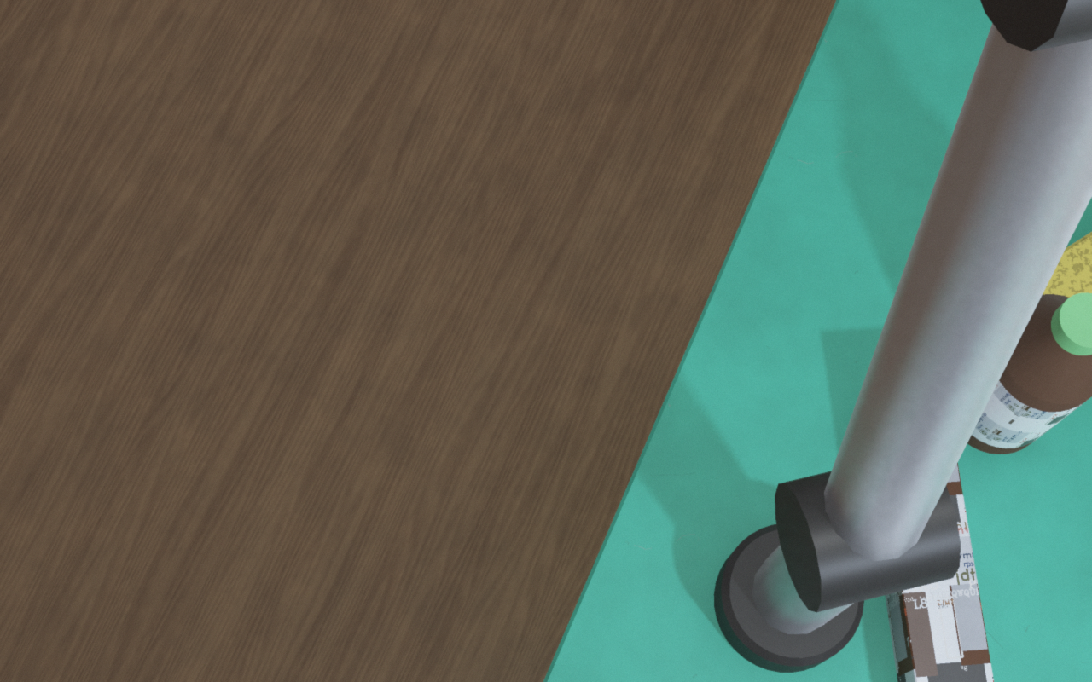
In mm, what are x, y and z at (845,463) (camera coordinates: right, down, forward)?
(124, 51, 698)

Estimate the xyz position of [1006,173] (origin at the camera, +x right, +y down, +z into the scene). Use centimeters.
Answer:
(13.6, -4.9, 49.4)

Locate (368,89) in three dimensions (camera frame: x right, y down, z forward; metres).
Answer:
(-0.211, -0.300, 1.992)

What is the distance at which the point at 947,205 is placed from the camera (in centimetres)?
53.0

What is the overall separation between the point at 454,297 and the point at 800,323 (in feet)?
3.081

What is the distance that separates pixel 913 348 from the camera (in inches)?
23.37

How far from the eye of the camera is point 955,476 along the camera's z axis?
0.951 metres

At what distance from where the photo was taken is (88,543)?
70.95 inches

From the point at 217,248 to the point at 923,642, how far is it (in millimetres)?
1187

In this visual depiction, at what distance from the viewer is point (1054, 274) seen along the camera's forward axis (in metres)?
1.006

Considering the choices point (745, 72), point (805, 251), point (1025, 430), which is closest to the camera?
point (1025, 430)

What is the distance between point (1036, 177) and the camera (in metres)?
0.491

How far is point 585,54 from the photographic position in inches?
79.68

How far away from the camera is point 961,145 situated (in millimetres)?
507

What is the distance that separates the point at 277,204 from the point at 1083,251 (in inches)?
44.42

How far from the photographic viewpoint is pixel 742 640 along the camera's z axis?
919 millimetres

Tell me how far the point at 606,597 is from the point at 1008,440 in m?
0.248

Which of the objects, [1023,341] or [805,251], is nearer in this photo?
[1023,341]

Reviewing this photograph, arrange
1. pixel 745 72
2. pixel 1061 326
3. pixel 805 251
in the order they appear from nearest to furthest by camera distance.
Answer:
pixel 1061 326, pixel 805 251, pixel 745 72

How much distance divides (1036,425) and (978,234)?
44.1 cm

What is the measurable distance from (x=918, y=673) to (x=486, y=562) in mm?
948

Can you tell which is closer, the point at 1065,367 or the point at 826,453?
the point at 1065,367

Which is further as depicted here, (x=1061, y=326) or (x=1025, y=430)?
(x=1025, y=430)
